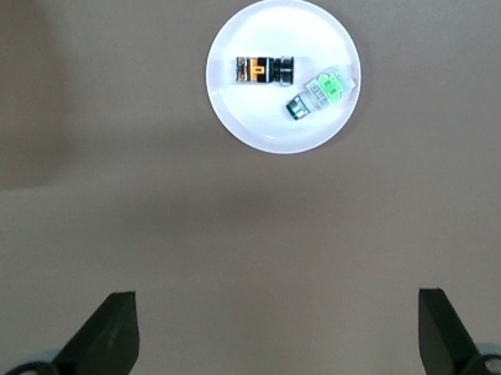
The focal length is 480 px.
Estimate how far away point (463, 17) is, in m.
0.569
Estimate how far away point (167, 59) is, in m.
0.588
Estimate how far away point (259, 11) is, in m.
0.567
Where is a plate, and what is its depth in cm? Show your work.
Position in the image: (274, 27)
Endpoints: (214, 41), (352, 110)
Size in pixels = √((352 − 214)² + (110 − 41)²) = 154 px
Real size ≈ 18.4 cm
Distance = focal length × real size ÷ size in pixels = 480 × 18.4 ÷ 154 = 57.4 cm
